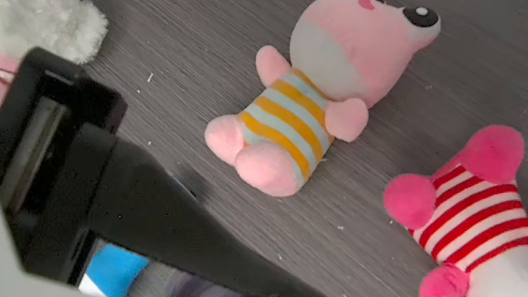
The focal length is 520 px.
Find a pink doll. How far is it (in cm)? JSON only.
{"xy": [357, 39], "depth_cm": 40.4}
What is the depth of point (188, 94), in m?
0.518
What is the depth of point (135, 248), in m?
0.122
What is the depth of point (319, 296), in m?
0.148
